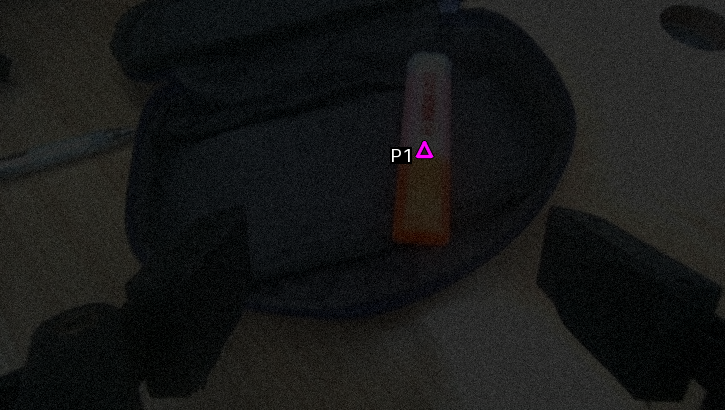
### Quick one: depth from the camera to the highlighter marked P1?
approximately 17.6cm

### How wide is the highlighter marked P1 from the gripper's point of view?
approximately 2.3cm

